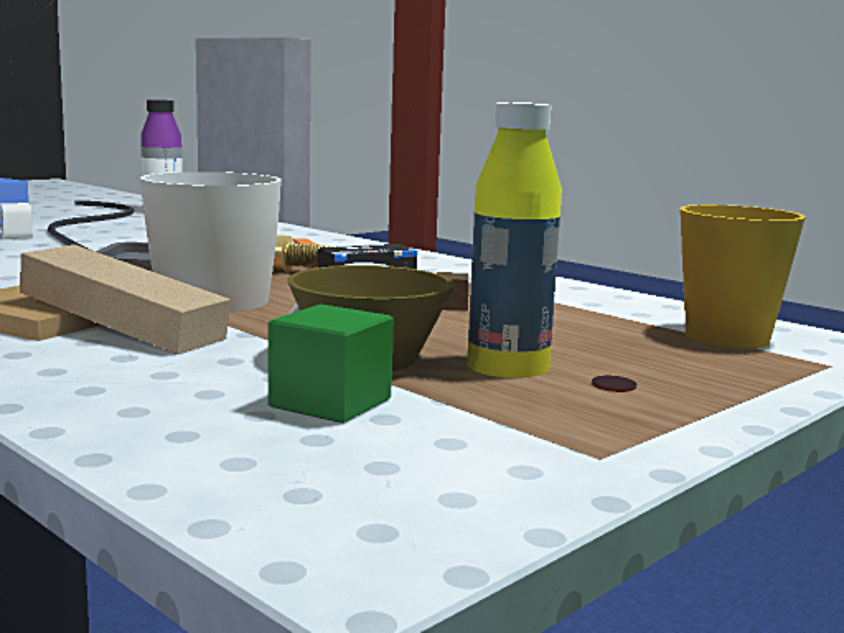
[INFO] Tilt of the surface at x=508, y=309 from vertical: 0 deg
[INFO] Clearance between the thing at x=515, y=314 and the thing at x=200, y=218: 173 millimetres
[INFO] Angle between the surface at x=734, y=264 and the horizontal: 82 deg
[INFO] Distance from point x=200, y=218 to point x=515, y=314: 232 millimetres
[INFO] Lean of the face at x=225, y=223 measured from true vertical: 5 deg
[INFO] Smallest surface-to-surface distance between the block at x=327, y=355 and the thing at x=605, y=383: 114 millimetres
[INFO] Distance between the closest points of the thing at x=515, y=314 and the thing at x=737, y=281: 112 millimetres
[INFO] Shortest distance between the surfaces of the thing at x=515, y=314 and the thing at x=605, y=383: 28 millimetres
